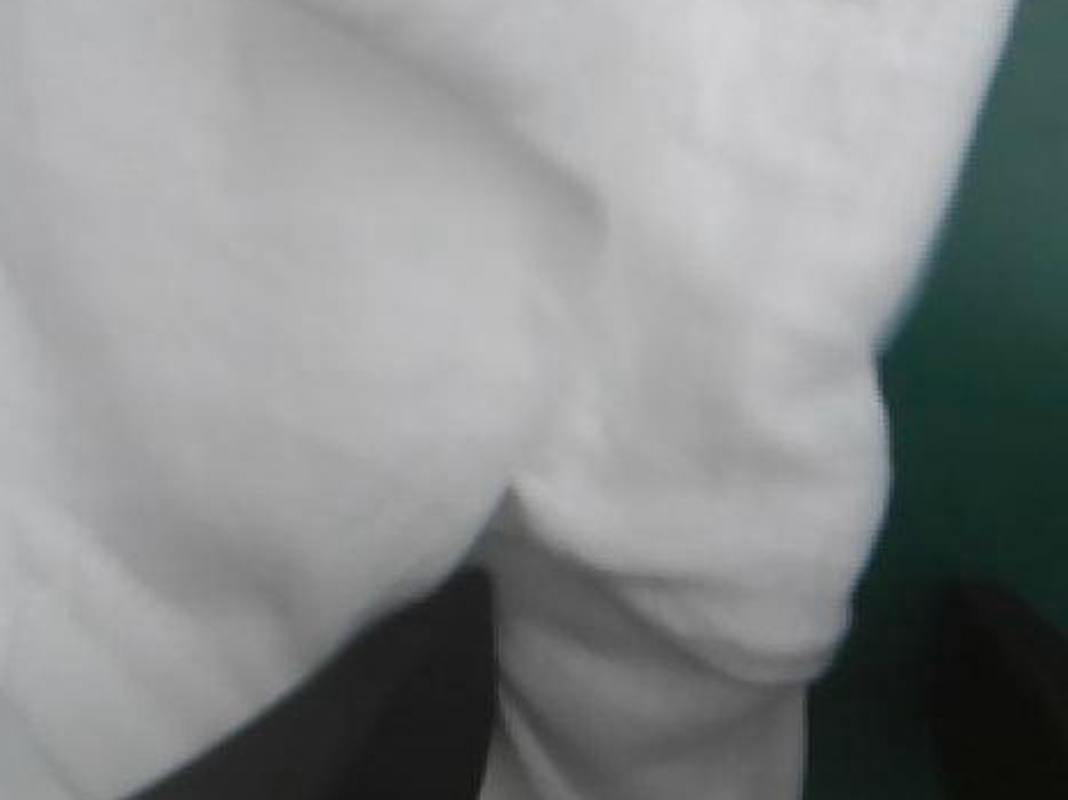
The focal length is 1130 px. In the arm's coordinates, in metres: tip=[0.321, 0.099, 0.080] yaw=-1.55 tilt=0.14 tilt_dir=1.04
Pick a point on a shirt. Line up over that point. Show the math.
Shirt: pixel (684, 547)
Going straight down, the gripper lands at: (713, 650)
Error right in the image ≈ -0.003 m
Error up in the image ≈ 0.015 m
Image right, in the arm's axes = (cos(yaw), sin(yaw)) = (cos(-1.55), sin(-1.55)) = (0.021, -1.000)
Image up, in the arm's axes = (-sin(yaw), cos(yaw)) = (1.000, 0.021)
Move = error right · image right + error up · image up = -0.003 · (0.021, -1.000) + 0.015 · (1.000, 0.021) = (0.015, 0.003) m
New position = tip + move = (0.321, 0.099) + (0.015, 0.003) = (0.336, 0.102) m
Distance to move = √(0.015² + 0.003²) = 0.015 m
Lined up to begin with (within 0.02 m)? 0.015 < 0.02, so yes
